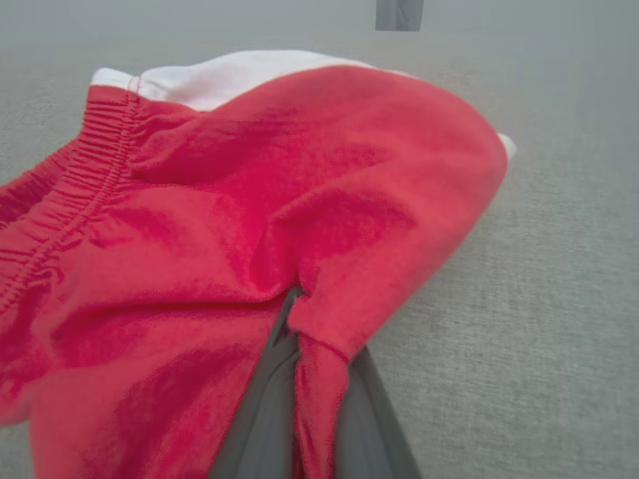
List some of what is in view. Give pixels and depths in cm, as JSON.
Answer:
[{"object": "red cloth", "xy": [231, 219], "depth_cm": 12.0}]

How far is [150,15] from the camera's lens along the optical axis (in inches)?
23.37

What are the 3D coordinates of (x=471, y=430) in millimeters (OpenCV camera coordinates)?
(47, 59, 98)

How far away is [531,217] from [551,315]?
0.05 meters

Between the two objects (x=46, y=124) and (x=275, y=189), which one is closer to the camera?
(x=275, y=189)

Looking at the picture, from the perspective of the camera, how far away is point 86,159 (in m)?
0.13

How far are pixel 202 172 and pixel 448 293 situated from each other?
10.5 centimetres

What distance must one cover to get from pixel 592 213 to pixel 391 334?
0.11 metres

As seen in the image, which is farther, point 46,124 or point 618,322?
point 46,124

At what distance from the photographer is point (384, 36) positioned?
0.991ft

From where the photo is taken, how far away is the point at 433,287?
0.416ft

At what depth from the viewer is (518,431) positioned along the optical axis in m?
0.10

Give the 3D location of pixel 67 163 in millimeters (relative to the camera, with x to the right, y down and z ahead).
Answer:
(-102, -31, 130)

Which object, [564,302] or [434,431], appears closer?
[434,431]

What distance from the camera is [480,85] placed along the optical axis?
0.739ft

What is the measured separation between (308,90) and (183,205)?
6.1 cm

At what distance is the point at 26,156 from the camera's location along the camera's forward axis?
21.5cm

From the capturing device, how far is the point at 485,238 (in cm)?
13.9
